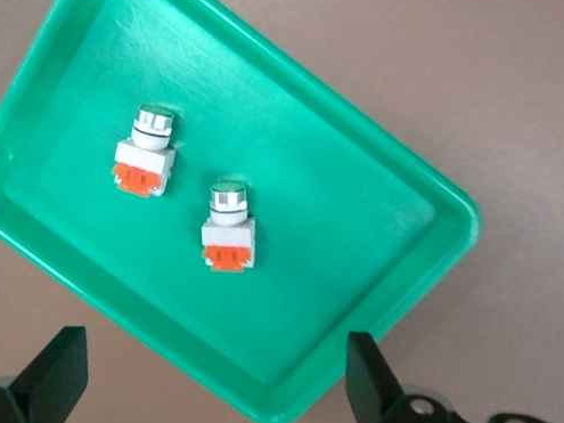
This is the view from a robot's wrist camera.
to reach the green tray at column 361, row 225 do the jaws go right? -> Yep.
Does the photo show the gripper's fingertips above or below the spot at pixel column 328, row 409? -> Above.
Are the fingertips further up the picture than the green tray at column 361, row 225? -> Nope.
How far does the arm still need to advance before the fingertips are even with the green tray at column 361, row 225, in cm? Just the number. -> 18.2
